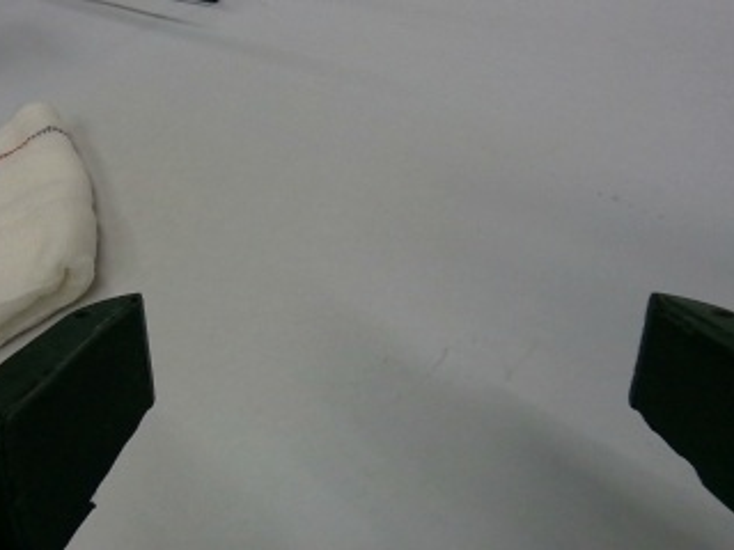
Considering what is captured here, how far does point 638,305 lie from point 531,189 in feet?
0.18

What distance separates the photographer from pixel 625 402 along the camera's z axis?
0.13 metres

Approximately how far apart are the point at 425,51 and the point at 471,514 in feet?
0.69

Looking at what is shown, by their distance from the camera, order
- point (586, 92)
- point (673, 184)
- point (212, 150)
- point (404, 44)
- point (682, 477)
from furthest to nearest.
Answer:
point (404, 44) > point (212, 150) > point (586, 92) > point (673, 184) > point (682, 477)

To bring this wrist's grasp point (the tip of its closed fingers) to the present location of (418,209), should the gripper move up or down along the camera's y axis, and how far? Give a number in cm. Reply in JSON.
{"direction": "up", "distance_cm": 3.0}

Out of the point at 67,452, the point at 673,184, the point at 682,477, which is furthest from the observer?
the point at 673,184

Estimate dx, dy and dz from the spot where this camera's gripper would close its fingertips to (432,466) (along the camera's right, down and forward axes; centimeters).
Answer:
(1.3, 4.3, 1.7)

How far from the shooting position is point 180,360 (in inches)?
6.43

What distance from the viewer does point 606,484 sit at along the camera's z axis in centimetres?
12.0

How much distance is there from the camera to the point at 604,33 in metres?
0.23

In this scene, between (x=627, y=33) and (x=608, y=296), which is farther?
(x=627, y=33)

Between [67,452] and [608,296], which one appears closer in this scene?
[67,452]

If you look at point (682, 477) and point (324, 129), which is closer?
point (682, 477)

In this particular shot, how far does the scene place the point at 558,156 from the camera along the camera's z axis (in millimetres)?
186

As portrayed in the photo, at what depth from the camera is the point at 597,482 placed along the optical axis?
0.395 ft

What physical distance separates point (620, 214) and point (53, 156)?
0.24 m

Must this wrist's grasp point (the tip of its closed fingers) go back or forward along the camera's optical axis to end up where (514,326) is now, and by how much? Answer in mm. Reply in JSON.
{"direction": "forward", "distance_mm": 36}

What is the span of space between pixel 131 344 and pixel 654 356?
3.44 inches

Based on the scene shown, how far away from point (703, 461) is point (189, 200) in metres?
0.20

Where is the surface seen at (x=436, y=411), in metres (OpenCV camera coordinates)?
(0.019, 0.037, 0.138)

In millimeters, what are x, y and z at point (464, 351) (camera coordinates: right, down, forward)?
(28, 22, 147)

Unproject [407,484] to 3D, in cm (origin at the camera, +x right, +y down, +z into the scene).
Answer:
(1.0, 5.4, 12.8)

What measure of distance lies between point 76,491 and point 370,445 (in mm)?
81

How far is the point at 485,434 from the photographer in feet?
0.43

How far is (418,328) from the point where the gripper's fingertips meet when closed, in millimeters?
44

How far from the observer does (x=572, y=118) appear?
0.20 metres

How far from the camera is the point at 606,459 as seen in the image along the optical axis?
0.12m
